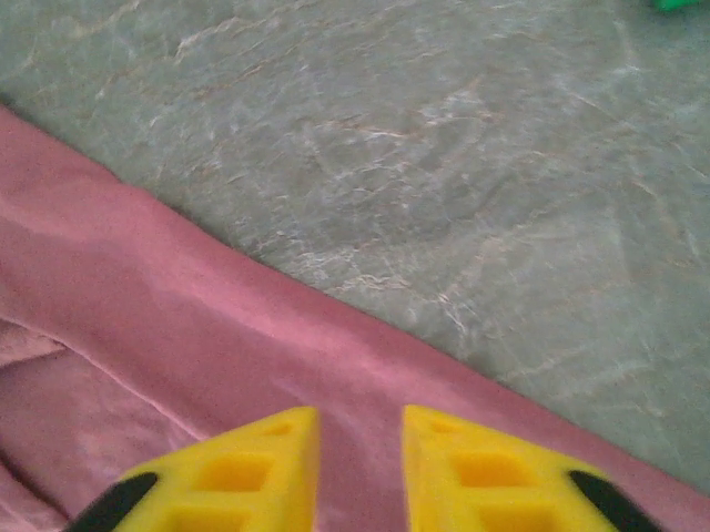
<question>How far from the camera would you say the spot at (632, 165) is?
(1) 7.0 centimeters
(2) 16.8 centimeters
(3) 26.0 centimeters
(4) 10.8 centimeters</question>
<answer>2</answer>
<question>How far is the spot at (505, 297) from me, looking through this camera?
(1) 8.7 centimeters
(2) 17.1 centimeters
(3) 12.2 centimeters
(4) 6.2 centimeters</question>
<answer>2</answer>
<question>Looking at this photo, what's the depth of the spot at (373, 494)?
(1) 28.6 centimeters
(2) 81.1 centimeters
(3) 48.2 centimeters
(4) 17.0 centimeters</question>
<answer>4</answer>
